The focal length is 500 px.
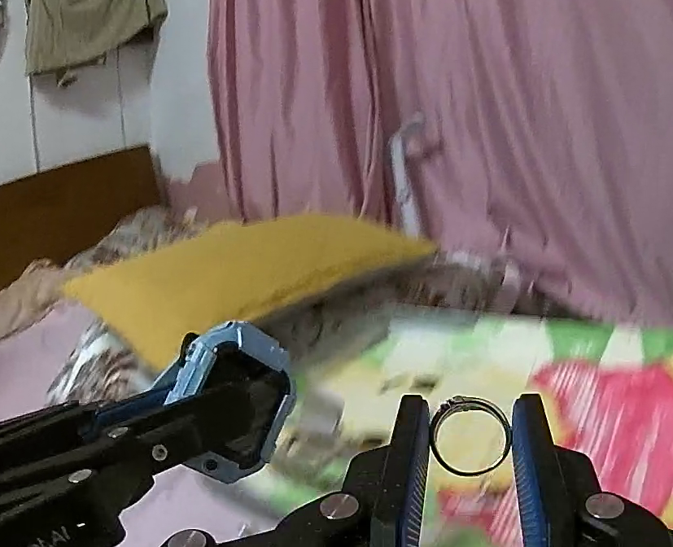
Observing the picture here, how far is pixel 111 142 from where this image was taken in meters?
2.423

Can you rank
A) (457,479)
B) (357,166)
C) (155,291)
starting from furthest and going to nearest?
(357,166) → (155,291) → (457,479)

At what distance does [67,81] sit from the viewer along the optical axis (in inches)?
83.01

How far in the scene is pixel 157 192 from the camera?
2627 millimetres

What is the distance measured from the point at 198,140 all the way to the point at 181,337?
1.917m

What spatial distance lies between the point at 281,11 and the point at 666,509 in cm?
181.0

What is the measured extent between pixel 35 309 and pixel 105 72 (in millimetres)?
1274

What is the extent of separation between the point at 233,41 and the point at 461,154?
107.6 cm

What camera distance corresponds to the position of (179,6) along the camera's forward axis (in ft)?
7.125

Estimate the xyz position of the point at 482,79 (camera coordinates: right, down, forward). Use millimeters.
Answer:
(370, -526, 1233)

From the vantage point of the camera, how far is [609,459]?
25.6 centimetres

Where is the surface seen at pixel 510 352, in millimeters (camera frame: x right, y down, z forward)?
(140, 64, 385)

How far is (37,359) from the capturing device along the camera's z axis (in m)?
1.428

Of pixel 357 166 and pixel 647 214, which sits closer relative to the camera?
pixel 647 214

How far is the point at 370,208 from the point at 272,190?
560mm

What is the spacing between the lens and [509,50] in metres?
1.149

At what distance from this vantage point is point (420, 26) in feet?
4.388

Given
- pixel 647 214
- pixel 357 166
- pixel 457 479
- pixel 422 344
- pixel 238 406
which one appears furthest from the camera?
pixel 357 166

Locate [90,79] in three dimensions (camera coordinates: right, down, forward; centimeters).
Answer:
(-134.4, -98.0, 225.9)

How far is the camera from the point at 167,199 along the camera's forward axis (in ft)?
8.803

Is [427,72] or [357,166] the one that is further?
[357,166]

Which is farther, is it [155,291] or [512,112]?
[512,112]

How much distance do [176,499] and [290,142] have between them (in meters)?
1.637
